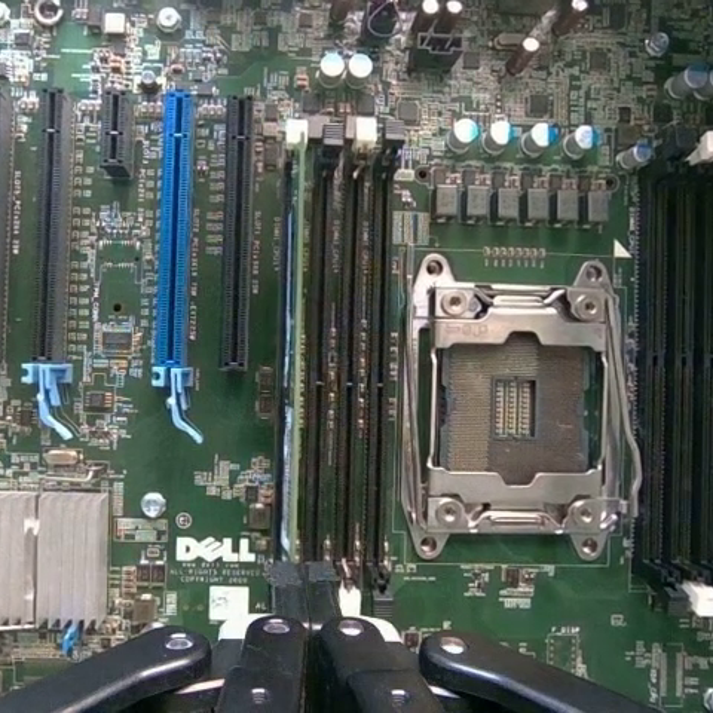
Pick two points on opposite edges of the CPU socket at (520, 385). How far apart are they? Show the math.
Physical size ≈ 8.5 cm
Opposite edges: (520, 285), (520, 534)
Size in the image = 534 - 285 = 249 px
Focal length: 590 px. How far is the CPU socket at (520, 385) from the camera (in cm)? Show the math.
Depth = focal length × physical size / size in the image = 590 × 8.5 / 249 = 20.1 cm
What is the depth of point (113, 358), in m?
0.199
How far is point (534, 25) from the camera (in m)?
0.206
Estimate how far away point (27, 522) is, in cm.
18.9
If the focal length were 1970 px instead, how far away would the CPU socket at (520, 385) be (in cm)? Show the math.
Depth = focal length × physical size / size in the image = 1970 × 8.5 / 249 = 67.2 cm
